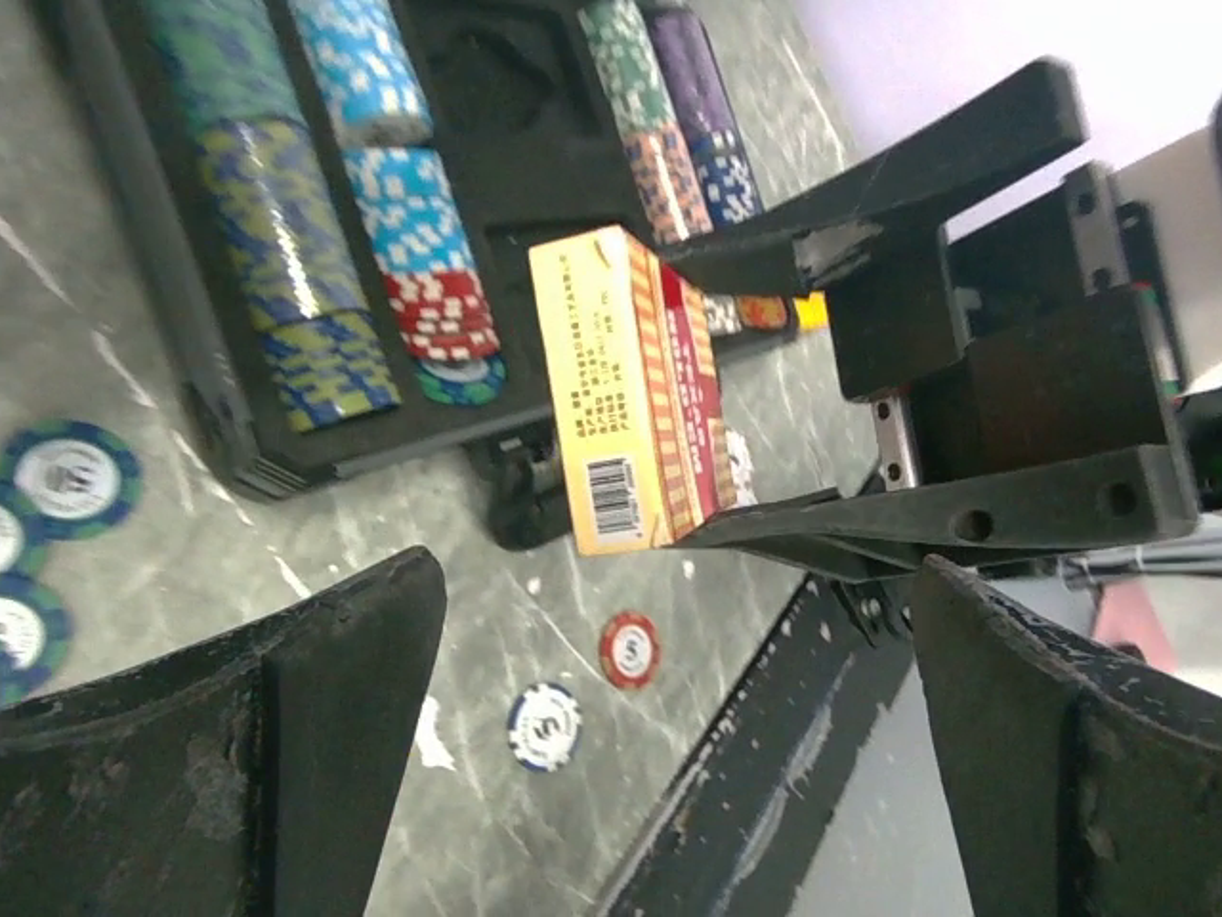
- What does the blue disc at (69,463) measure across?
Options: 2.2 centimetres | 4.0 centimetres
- 4.0 centimetres
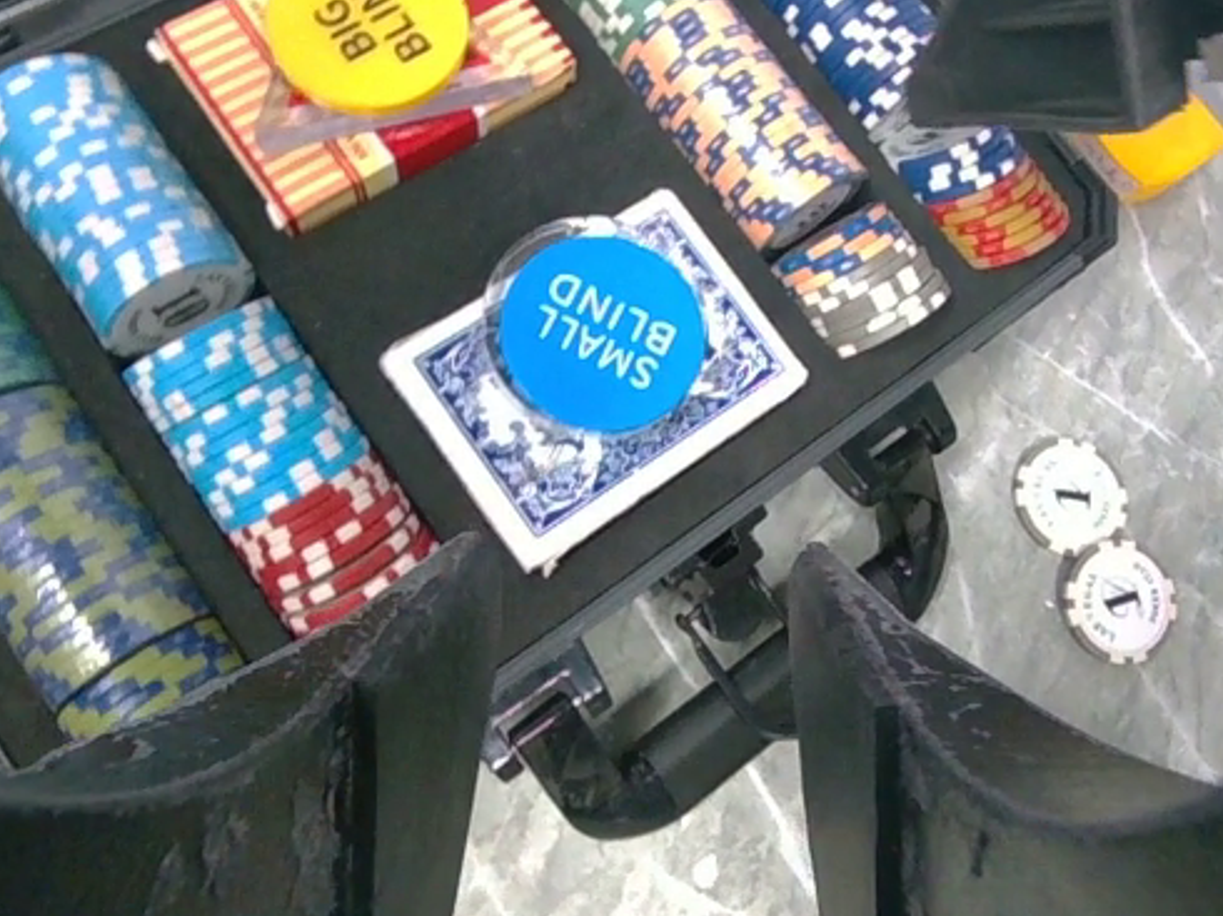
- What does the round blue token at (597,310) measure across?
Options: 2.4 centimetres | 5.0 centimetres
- 5.0 centimetres
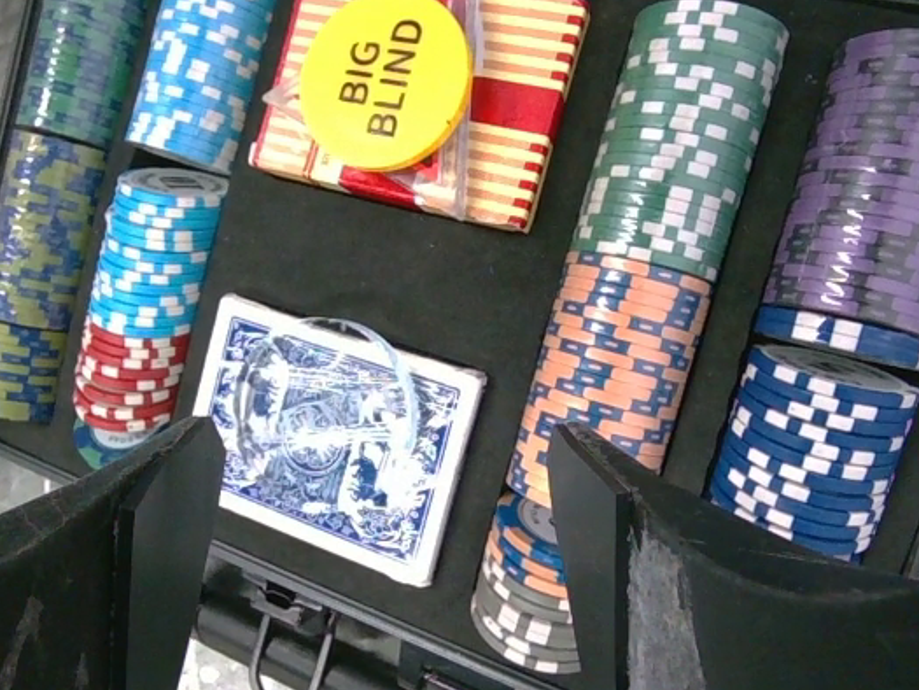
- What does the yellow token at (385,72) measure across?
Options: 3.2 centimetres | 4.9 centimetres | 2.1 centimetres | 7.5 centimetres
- 4.9 centimetres
